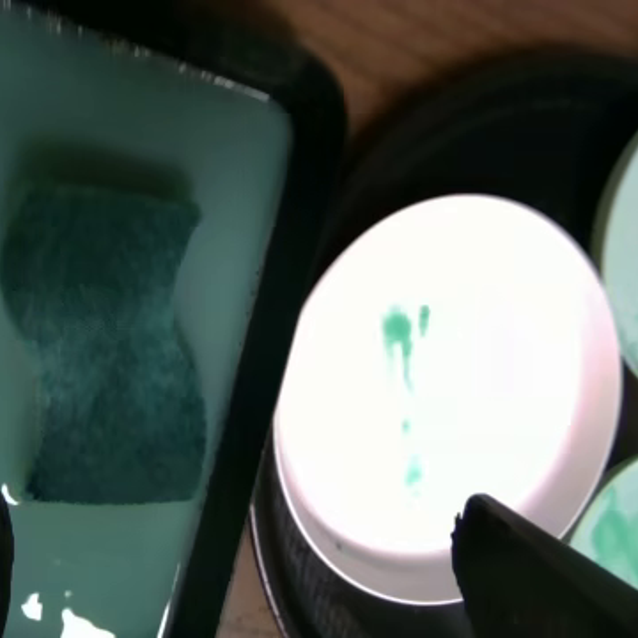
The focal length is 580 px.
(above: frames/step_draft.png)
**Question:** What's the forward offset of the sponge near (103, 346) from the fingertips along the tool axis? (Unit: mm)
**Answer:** 110 millimetres.

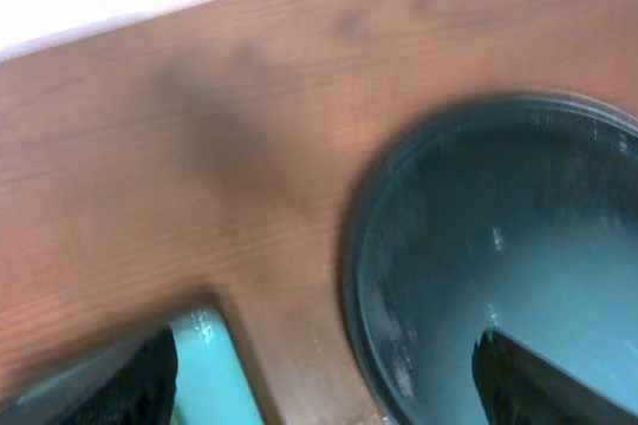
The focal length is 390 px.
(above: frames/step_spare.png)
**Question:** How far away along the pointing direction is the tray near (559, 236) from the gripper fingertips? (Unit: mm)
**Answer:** 232 millimetres.

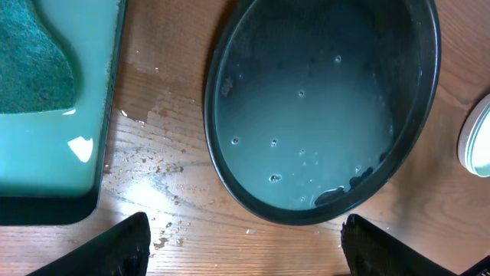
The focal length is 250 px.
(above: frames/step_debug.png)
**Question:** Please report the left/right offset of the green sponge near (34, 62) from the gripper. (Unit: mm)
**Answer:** 165 millimetres to the left.

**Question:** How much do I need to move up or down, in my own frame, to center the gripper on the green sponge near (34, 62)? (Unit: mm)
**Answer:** 41 millimetres up.

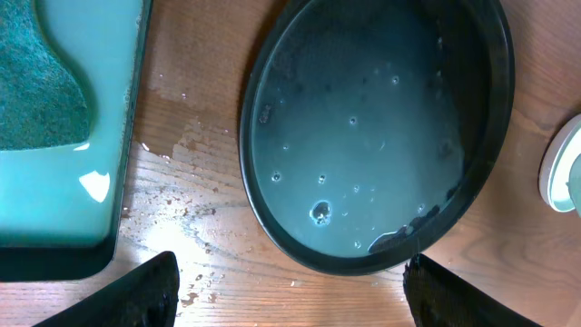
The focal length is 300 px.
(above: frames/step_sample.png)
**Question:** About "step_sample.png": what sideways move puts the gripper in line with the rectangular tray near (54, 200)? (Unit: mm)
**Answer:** 188 millimetres to the left.

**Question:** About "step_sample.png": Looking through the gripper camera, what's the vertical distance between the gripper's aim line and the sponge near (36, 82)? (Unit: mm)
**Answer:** 36 millimetres up.

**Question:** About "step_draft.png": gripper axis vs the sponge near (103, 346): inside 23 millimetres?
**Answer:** No.

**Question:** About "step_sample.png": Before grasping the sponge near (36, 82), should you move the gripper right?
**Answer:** No.

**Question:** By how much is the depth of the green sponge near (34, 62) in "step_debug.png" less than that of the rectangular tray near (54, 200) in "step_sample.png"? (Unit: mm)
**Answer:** 39 millimetres.

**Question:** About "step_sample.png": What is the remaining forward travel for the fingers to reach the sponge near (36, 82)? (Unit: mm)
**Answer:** 124 millimetres.

